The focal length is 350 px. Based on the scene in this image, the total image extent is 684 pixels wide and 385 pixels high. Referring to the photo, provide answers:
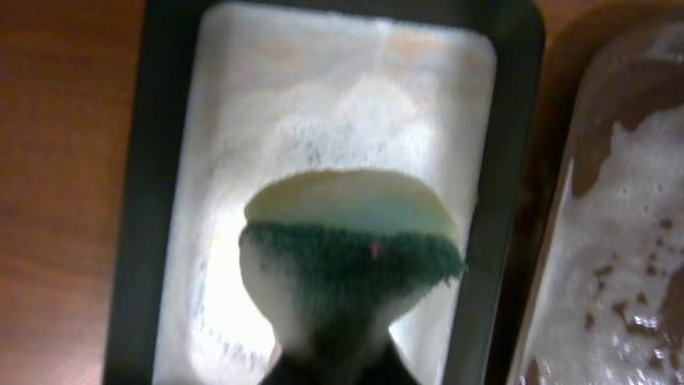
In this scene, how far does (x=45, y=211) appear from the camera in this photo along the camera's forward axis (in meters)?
0.22

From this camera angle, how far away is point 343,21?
0.640 feet

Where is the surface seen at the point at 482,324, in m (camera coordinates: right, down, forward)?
(0.074, 0.070, 0.184)

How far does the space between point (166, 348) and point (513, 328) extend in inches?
8.18

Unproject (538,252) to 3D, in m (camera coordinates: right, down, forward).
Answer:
(0.111, 0.034, 0.196)

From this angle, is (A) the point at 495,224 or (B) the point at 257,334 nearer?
(A) the point at 495,224

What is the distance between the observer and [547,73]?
0.19m

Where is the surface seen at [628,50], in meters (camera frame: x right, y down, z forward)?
(0.154, -0.077, 0.185)

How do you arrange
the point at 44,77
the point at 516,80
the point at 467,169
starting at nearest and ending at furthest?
the point at 516,80 < the point at 467,169 < the point at 44,77

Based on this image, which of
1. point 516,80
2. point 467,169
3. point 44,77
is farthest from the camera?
point 44,77

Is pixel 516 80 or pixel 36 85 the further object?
pixel 36 85

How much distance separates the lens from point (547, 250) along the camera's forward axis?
19.5 centimetres

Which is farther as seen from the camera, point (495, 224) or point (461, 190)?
point (461, 190)

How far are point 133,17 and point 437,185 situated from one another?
8.25 inches

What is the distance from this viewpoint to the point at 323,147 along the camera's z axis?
20.0 cm

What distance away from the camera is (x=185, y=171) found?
0.21 metres

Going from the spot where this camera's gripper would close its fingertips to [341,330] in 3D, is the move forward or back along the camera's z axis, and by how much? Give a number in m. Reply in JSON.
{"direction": "back", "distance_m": 0.025}

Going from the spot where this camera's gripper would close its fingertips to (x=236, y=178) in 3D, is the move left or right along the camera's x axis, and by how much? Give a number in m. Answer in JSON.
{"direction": "left", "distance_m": 0.062}

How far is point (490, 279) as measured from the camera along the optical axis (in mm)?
176

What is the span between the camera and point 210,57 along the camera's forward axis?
0.661ft

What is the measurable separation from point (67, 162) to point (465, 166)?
0.24 metres

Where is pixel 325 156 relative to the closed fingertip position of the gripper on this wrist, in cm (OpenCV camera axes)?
(-0.9, -5.5, 10.5)

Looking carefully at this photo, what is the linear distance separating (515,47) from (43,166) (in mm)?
287

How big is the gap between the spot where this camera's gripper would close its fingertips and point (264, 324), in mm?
129

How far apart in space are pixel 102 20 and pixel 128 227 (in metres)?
0.13

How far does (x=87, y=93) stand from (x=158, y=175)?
80 millimetres

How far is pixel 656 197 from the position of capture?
0.620 ft
